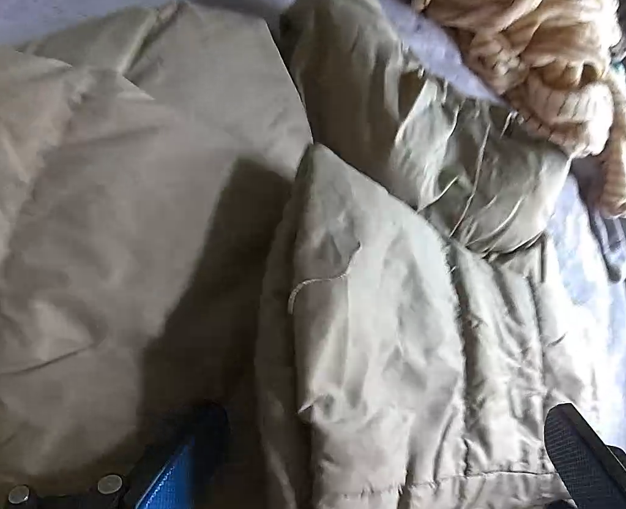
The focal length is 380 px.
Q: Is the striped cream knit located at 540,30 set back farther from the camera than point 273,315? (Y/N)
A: Y
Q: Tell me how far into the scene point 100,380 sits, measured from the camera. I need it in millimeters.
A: 90
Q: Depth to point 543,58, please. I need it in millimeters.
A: 365
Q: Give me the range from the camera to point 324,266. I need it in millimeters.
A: 111
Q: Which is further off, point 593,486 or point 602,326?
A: point 602,326
